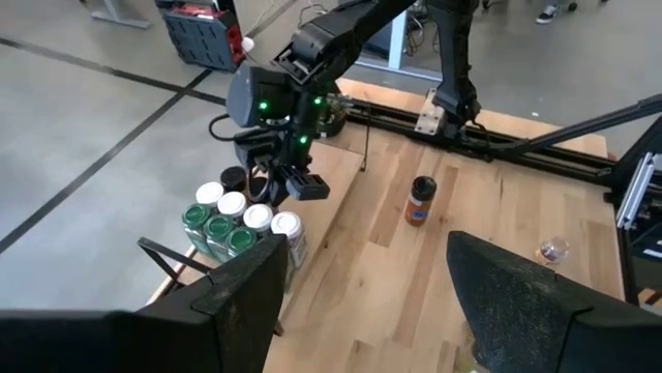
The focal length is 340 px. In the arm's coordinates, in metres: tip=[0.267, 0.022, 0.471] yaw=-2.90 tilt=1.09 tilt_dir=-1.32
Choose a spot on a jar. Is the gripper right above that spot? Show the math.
Jar: pixel (219, 226)
Spot straight below the gripper: below the picture
Error right in the picture ≈ -0.190 m
Error up in the picture ≈ 0.241 m
Picture right, in the arm's axes = (cos(yaw), sin(yaw)) = (cos(-2.90), sin(-2.90)) = (-0.971, -0.239)
Picture up, in the arm's axes = (-sin(yaw), cos(yaw)) = (0.239, -0.971)
Move = error right × picture right + error up × picture up = -0.190 × (-0.971, -0.239) + 0.241 × (0.239, -0.971) = (0.242, -0.189) m
New position = tip + move = (0.267, 0.022) + (0.242, -0.189) = (0.509, -0.167) m
Distance to move = √(0.242² + (-0.189)²) = 0.307 m
Lined up (within 0.02 m)? 0.307 ≥ 0.02, so no
